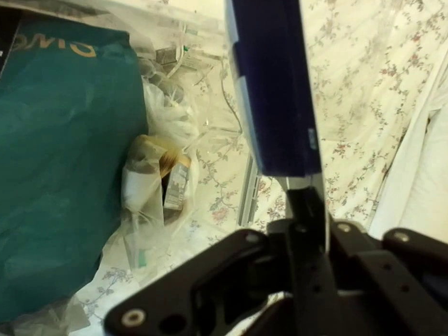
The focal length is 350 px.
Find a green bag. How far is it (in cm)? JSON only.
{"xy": [34, 132], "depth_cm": 28.6}
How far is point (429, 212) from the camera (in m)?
1.019
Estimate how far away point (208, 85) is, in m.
0.542
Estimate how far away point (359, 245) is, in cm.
11.4
